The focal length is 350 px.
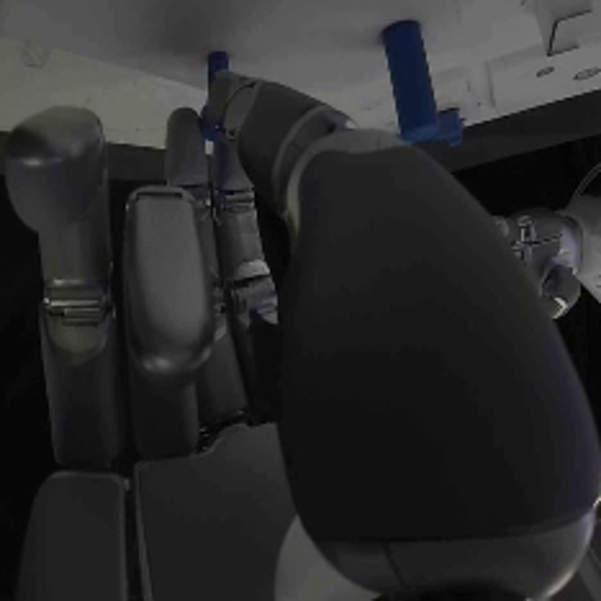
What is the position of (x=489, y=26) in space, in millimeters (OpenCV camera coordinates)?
(97, -107, 133)

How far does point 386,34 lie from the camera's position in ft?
0.371

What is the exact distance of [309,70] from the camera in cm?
13.7

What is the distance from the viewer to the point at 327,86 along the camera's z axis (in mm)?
156

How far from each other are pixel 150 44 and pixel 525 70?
0.227 metres

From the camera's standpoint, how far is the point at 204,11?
0.085 meters

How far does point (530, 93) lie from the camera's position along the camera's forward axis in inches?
9.08

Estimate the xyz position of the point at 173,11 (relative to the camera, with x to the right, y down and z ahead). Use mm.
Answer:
(-39, -66, 82)

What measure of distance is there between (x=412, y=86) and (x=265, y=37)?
0.183 feet

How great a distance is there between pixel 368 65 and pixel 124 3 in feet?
0.357

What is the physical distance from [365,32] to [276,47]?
36 millimetres

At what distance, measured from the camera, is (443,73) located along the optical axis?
0.181m

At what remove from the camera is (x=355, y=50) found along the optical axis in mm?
125

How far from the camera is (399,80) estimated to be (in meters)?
0.113

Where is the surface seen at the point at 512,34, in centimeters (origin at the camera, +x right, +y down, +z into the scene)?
(11.7, -11.1, 14.1)

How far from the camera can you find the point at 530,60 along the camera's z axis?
166 mm

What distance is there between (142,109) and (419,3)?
5.82 inches

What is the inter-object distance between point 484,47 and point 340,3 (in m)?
0.114
